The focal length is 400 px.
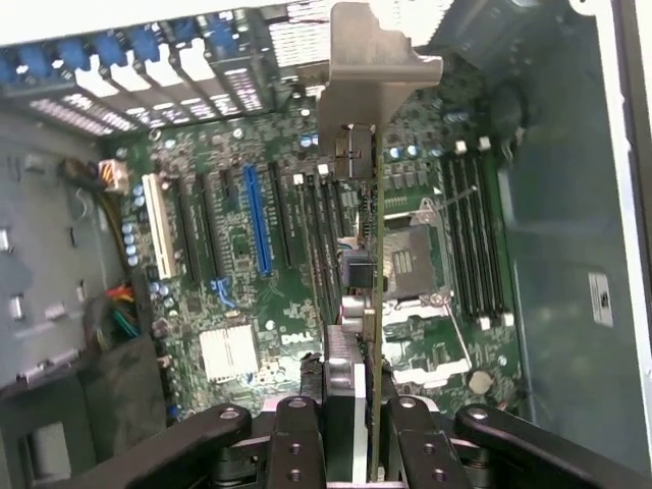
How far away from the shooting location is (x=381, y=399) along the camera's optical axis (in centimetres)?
11.5

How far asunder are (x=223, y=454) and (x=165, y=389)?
0.289 m

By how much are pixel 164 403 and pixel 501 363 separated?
28.6cm

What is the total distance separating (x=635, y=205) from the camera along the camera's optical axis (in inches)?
7.71

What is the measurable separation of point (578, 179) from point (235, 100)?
237 millimetres

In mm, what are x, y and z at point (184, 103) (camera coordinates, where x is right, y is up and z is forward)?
(-102, 106, 290)

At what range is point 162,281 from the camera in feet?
1.115

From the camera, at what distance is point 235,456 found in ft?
0.303

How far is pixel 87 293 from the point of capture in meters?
0.288

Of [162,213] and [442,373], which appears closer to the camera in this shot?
[442,373]

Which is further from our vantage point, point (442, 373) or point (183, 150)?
point (183, 150)

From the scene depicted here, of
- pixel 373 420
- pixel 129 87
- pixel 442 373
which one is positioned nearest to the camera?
pixel 373 420

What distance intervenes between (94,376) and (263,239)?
0.153m

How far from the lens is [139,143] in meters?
0.336

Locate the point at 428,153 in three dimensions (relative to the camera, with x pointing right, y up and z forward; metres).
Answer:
(0.088, 0.082, 0.341)

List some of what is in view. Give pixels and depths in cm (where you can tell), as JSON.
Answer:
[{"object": "card", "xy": [375, 305]}, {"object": "cpu socket", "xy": [410, 261], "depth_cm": 34.3}]

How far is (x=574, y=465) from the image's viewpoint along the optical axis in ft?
0.259

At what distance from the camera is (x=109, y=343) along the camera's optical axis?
11.03 inches
